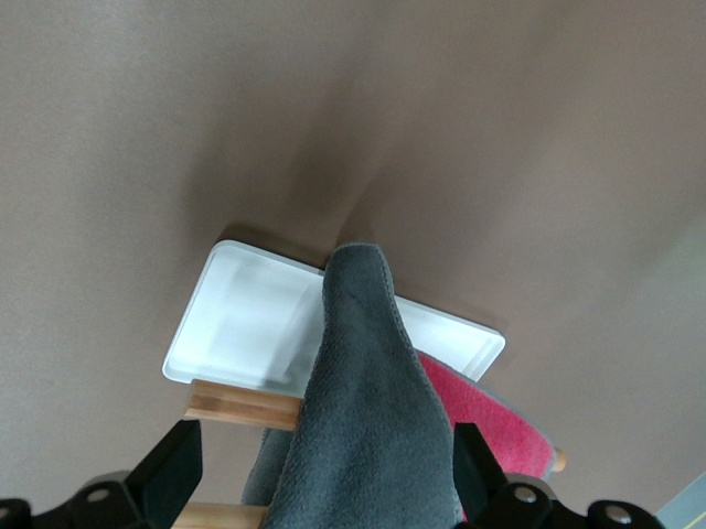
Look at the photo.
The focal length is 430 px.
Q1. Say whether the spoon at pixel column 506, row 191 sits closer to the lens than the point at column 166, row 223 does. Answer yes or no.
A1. No spoon in this image

Q2. Give me the depth of the point at column 270, row 289.
A2. About 273 mm

Q3. Report the depth value at the point at column 416, row 20.
A3. About 223 mm

Q4. Find a white tray and give the pixel.
A4. column 259, row 326

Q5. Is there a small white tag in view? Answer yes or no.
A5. No

